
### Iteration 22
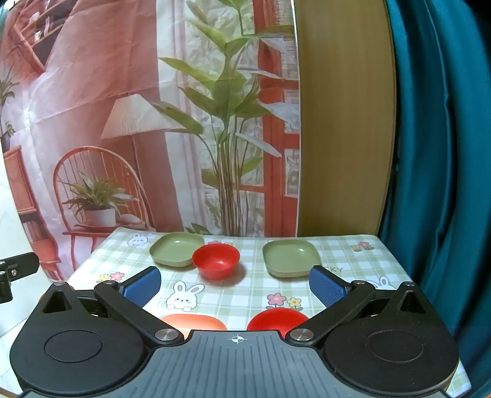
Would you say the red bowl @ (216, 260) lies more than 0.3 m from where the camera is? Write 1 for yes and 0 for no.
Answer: 1

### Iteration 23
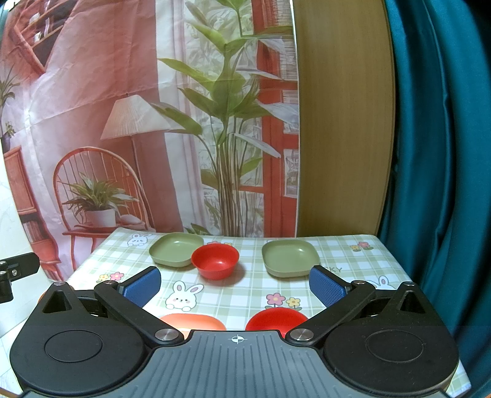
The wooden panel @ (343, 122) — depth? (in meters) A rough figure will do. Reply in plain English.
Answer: As far as I can tell, the wooden panel @ (343, 122) is 0.59 m from the camera.
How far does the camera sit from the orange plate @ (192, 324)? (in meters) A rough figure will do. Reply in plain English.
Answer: The orange plate @ (192, 324) appears at a camera distance of 0.41 m.
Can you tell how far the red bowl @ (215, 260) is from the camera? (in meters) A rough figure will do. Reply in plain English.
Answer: The range from the camera to the red bowl @ (215, 260) is 0.59 m.
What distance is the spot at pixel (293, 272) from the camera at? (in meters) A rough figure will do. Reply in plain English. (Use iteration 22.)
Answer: The scene depth at the spot at pixel (293, 272) is 0.52 m.

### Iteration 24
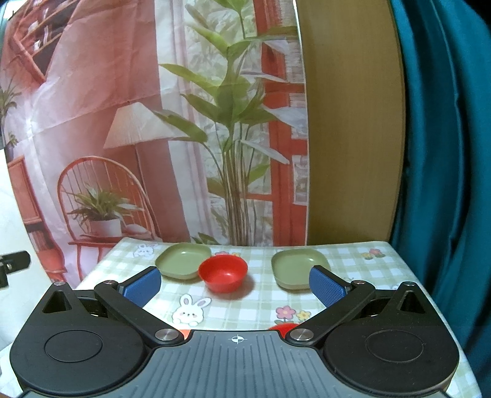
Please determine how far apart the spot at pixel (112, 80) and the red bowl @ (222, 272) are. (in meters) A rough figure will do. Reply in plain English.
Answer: Measured point to point, the spot at pixel (112, 80) and the red bowl @ (222, 272) are 0.65 m apart.
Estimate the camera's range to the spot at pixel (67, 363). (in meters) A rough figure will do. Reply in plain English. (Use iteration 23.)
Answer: The spot at pixel (67, 363) lies at roughly 0.03 m from the camera.
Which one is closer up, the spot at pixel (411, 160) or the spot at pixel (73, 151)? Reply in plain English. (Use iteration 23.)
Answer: The spot at pixel (411, 160) and the spot at pixel (73, 151) differ in depth, and the closer of them is the spot at pixel (411, 160).

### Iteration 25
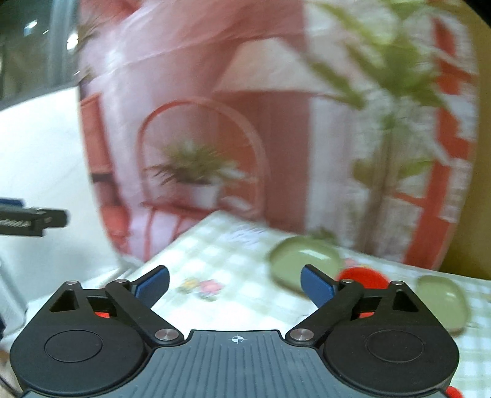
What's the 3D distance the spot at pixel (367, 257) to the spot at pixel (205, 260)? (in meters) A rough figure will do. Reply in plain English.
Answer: The vector from the spot at pixel (367, 257) to the spot at pixel (205, 260) has a length of 0.38 m.
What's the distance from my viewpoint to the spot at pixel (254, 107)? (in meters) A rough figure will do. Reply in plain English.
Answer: The distance from the camera to the spot at pixel (254, 107) is 0.48 m.
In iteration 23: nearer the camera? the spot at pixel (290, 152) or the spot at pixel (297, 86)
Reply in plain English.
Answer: Weighing the spot at pixel (290, 152) against the spot at pixel (297, 86) for camera distance, the nearer is the spot at pixel (297, 86).
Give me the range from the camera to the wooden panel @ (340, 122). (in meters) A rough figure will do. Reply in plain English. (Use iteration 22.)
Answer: The distance between the lens and the wooden panel @ (340, 122) is 0.59 m.

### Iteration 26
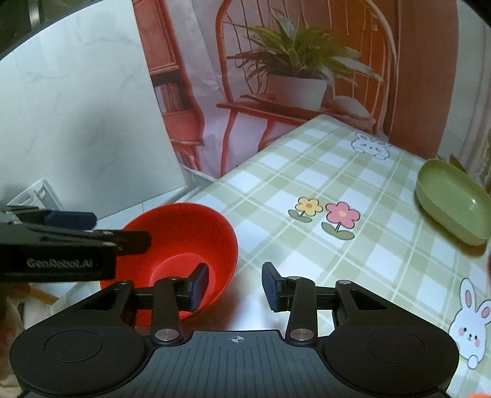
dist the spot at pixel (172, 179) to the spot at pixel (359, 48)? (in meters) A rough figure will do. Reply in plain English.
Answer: Measured in 3D, the distance from the spot at pixel (172, 179) to the spot at pixel (359, 48) is 1.02 m.
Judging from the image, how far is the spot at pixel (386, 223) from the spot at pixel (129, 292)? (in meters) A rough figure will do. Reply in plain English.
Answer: The distance of the spot at pixel (386, 223) from the spot at pixel (129, 292) is about 0.27 m.

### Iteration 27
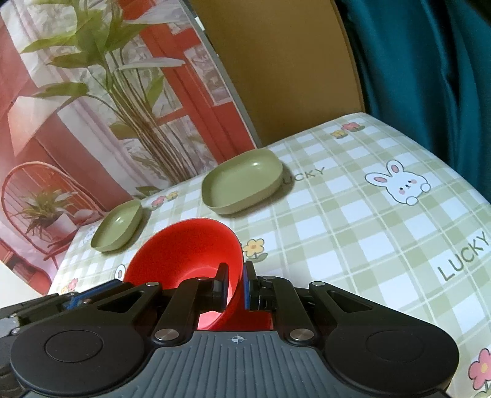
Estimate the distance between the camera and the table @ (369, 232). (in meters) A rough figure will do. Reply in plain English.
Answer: The table @ (369, 232) sits 0.24 m from the camera.
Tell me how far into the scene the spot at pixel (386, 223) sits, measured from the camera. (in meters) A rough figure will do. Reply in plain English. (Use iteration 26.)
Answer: From the lens, the spot at pixel (386, 223) is about 0.23 m away.
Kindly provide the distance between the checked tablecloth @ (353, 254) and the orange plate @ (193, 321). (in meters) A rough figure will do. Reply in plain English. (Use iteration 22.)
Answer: The real-world distance between the checked tablecloth @ (353, 254) and the orange plate @ (193, 321) is approximately 0.48 m.
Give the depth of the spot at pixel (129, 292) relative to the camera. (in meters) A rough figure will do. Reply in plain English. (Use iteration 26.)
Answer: From the lens, the spot at pixel (129, 292) is about 0.08 m away.
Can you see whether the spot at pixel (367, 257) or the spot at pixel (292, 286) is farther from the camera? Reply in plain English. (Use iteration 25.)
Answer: Depth comparison of the spot at pixel (367, 257) and the spot at pixel (292, 286): the farther is the spot at pixel (367, 257).
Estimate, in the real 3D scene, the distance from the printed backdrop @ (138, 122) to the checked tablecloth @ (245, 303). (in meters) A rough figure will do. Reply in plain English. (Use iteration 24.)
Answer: Going straight from the printed backdrop @ (138, 122) to the checked tablecloth @ (245, 303) covers 0.57 m.
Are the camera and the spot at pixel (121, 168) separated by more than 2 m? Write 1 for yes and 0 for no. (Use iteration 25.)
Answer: 0
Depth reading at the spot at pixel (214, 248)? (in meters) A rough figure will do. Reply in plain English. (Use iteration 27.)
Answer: The range from the camera to the spot at pixel (214, 248) is 0.19 m.
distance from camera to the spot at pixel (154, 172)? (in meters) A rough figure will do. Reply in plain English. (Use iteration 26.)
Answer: The range from the camera to the spot at pixel (154, 172) is 1.07 m.
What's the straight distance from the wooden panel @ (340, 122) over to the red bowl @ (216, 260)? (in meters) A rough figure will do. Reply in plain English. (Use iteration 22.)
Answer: The wooden panel @ (340, 122) and the red bowl @ (216, 260) sit about 0.54 m from each other.
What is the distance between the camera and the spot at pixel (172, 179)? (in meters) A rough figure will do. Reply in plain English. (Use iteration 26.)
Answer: Along the camera's viewing axis, the spot at pixel (172, 179) is 1.13 m out.
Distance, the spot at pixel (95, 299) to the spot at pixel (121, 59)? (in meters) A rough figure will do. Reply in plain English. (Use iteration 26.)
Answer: The distance of the spot at pixel (95, 299) from the spot at pixel (121, 59) is about 0.98 m.
